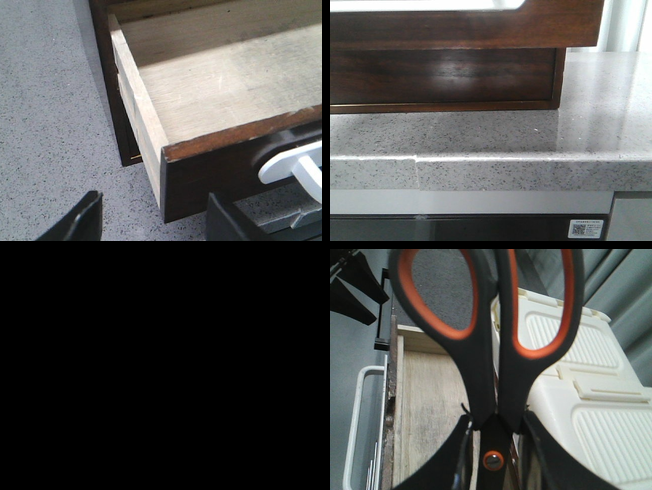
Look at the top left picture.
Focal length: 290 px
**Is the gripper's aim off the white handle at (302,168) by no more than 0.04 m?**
no

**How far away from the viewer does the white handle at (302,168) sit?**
0.161 m

